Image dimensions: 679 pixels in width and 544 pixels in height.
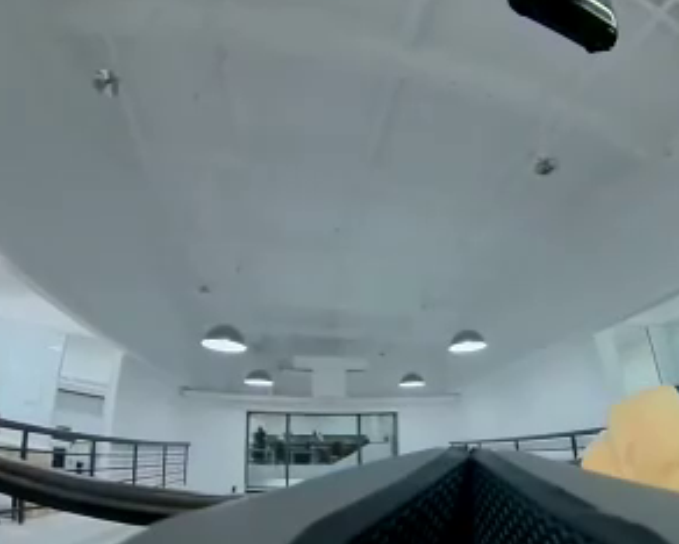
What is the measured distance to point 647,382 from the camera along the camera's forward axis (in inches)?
139.82

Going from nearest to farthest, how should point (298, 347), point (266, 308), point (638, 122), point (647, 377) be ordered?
point (638, 122) < point (647, 377) < point (266, 308) < point (298, 347)

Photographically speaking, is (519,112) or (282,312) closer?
(519,112)

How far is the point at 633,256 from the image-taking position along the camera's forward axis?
265.6cm

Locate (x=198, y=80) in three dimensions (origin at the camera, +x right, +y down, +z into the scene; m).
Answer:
(-1.175, -1.456, 2.681)

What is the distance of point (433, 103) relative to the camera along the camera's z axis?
260.0 centimetres

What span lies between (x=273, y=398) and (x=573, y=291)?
591.3cm

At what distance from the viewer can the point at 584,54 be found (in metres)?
1.888

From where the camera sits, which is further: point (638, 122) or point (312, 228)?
point (312, 228)

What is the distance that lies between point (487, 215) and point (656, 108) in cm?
209.3

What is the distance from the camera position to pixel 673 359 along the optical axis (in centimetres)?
342.4

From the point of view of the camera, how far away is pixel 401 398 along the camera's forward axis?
6.610 m

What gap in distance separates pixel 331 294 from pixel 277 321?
143.4 centimetres

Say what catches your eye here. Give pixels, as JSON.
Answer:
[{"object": "cloth", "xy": [666, 440]}]

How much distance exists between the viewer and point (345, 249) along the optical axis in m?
4.527

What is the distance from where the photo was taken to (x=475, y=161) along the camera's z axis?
3.041m

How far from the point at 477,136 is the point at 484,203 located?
3.055ft

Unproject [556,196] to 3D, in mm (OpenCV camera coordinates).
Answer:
(2276, -853, 3219)
